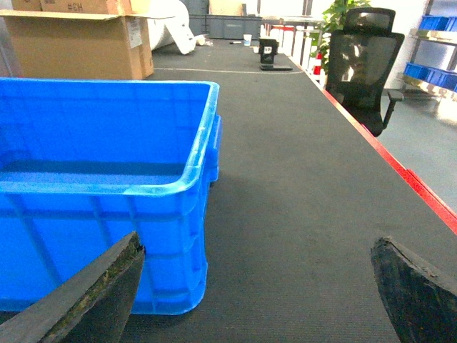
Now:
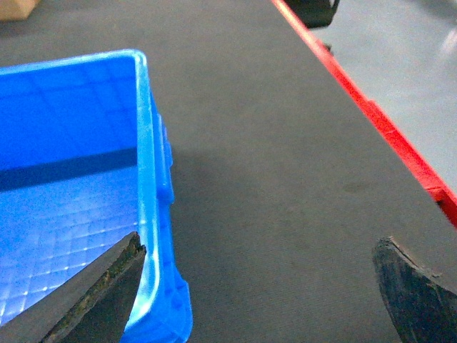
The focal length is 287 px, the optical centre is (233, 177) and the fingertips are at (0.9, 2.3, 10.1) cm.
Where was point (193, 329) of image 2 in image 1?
[203, 300]
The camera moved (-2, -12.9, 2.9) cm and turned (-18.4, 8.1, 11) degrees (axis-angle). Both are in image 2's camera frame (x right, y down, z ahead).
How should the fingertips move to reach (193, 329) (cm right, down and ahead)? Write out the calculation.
Same point in image 1: (203, 300)
Lens distortion: small
With the camera's turn undone = (203, 300) rotated by (18.4, -8.1, -11) degrees = (179, 210)
Parallax in y = 210 - 329 = -119 px
Pixels from centre = 210 - 177 = 33 px
Depth = (focal length * move down - pixels from centre * move ahead) / parallax = (287 * (-12.9) - 33 * 2.9) / (-119) = (-3702.3 - 95.7) / (-119) = -3798 / (-119) = 31.9 cm
Right of the camera = (x - centre x) * depth / focal length = (193 - 233) * 31.9 / 287 = -4.4 cm
Down from the camera = (y - centre y) * depth / focal length = (329 - 177) * 31.9 / 287 = 16.9 cm
Offset = (right, down, depth) - fingertips = (-4.4, 16.9, 31.9) - (0.9, 2.3, 10.1) = (-5.3, 14.6, 21.8) cm
Between the fingers? no
